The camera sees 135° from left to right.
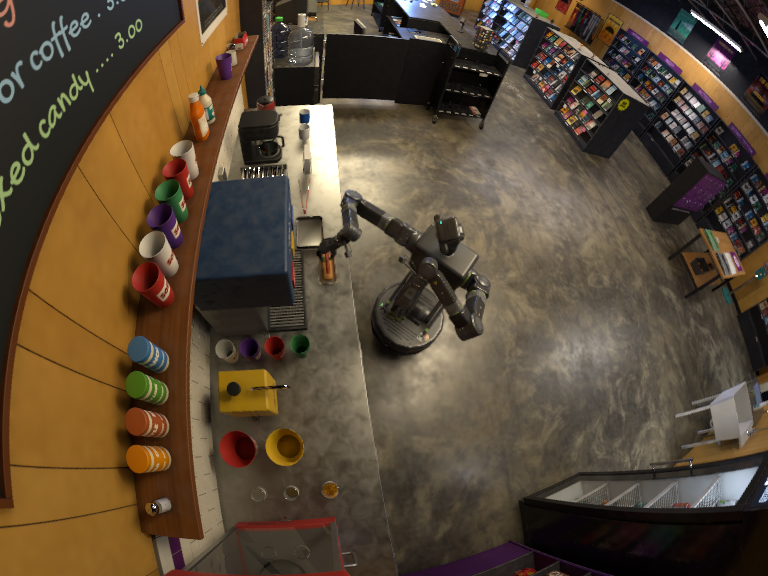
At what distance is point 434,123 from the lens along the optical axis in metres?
3.800

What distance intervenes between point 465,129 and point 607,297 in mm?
2768

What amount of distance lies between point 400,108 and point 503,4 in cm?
516.8

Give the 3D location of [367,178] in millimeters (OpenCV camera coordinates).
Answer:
(-167, -1108, 3174)

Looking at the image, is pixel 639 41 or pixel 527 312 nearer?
pixel 527 312

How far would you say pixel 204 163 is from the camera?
1020mm

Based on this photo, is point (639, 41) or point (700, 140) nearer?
point (700, 140)

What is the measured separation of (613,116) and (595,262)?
8.551 ft

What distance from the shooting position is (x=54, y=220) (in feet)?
1.290

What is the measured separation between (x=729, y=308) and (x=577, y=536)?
19.640 ft

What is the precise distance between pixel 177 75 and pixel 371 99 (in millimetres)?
3504

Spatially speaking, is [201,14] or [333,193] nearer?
[201,14]

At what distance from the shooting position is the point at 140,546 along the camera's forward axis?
1.512ft

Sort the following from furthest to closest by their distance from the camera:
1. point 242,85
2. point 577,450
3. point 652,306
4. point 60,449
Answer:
point 652,306 → point 577,450 → point 242,85 → point 60,449

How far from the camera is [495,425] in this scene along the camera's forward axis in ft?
7.462

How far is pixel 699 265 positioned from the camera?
3.382 meters

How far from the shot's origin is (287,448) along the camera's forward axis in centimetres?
122.9

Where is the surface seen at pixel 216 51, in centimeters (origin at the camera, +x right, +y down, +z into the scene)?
(-92.8, -131.1, 130.6)

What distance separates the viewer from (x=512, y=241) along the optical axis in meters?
3.131

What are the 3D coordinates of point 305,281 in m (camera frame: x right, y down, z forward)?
(-0.391, -0.032, 1.594)

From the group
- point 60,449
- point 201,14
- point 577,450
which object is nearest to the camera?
point 60,449

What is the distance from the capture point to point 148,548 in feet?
1.602

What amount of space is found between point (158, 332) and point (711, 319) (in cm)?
653.5
